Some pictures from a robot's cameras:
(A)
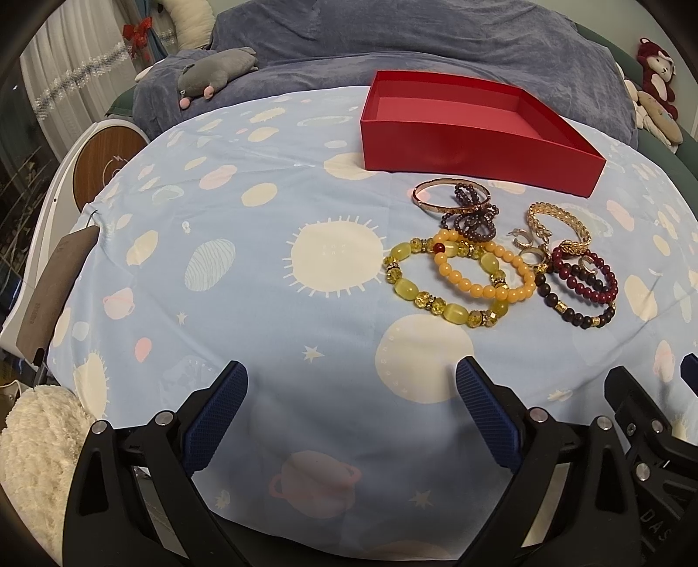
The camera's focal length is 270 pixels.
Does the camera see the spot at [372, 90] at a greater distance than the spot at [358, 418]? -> yes
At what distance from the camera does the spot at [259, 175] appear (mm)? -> 242 mm
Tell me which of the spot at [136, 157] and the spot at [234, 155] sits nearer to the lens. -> the spot at [234, 155]
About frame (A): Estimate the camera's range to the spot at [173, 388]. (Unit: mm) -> 127 mm
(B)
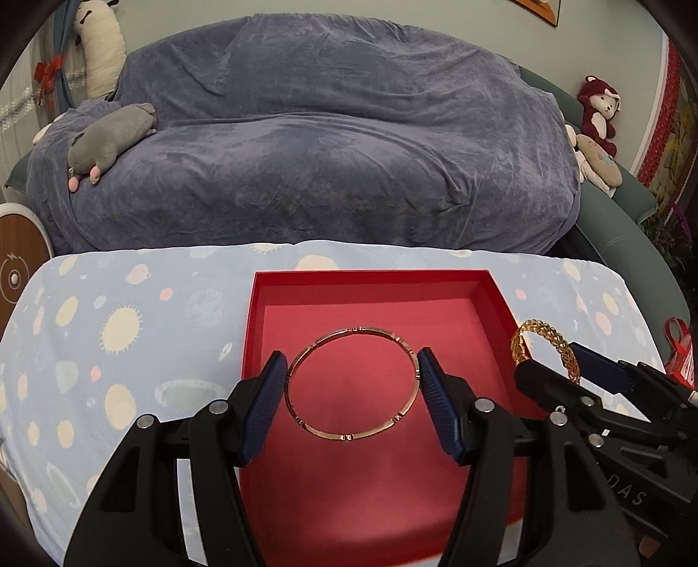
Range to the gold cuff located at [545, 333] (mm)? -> 144 mm
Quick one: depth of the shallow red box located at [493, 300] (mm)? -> 256 mm
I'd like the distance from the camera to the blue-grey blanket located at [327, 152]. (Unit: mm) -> 662 mm
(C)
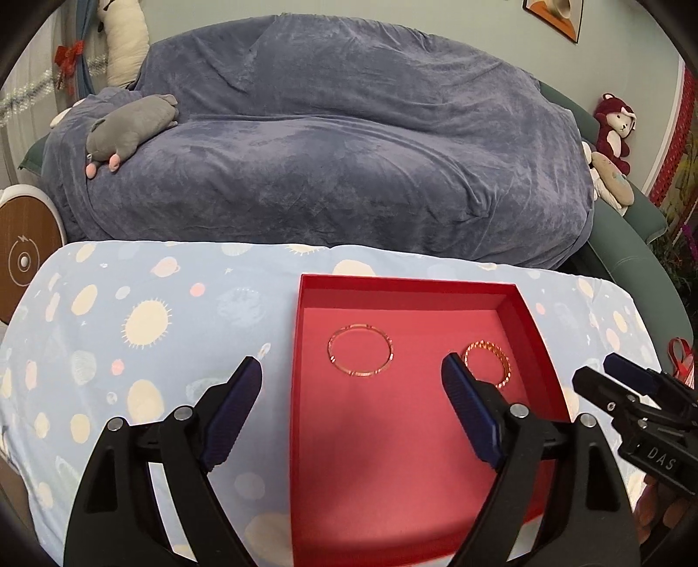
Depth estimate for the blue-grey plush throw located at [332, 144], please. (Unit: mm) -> 696 mm
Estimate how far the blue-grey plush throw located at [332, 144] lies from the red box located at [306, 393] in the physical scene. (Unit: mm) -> 687 mm
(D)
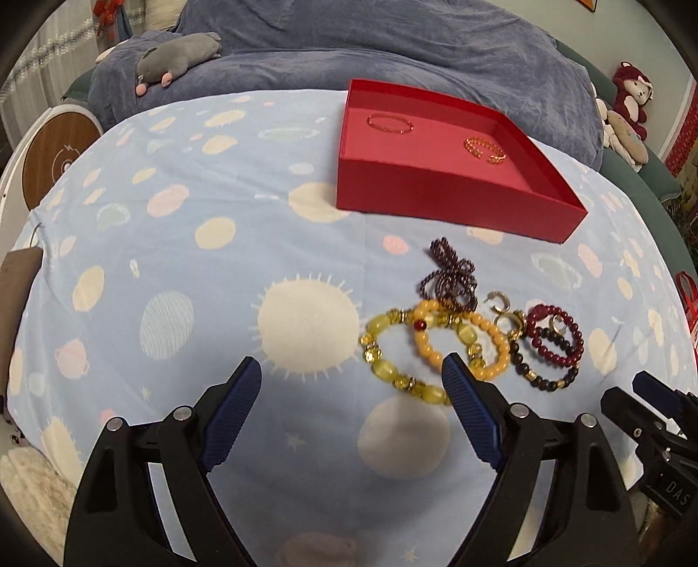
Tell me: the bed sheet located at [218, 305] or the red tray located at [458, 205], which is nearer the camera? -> the bed sheet
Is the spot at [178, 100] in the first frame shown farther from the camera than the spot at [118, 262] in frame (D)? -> yes
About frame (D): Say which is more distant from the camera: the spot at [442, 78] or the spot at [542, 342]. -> the spot at [442, 78]
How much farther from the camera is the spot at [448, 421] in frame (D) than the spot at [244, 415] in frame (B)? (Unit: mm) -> 55 mm
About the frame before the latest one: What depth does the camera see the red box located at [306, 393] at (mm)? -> 216 mm
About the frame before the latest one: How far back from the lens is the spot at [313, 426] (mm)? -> 196 mm
